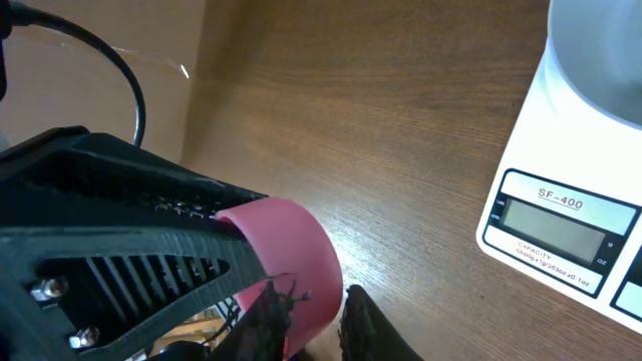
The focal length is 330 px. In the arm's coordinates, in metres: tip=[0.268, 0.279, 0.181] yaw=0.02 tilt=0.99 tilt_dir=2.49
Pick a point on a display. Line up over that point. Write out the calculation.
Display: at (557, 226)
Where the gripper would land: (330, 296)
Error right in the image ≈ 0.017 m
Error up in the image ≈ 0.020 m
Image right, in the arm's axes = (cos(yaw), sin(yaw)) = (cos(0.02), sin(0.02)) = (1.000, 0.020)
Image up, in the arm's axes = (-sin(yaw), cos(yaw)) = (-0.020, 1.000)
Move = error right * image right + error up * image up = 0.017 * (1.000, 0.020) + 0.020 * (-0.020, 1.000) = (0.017, 0.020) m
Goal = tip + move = (0.268, 0.279) + (0.017, 0.020) = (0.285, 0.299) m
Length of the move = sqrt(0.017^2 + 0.020^2) = 0.026 m
Lined up already (within 0.02 m)? 0.026 >= 0.02, so no
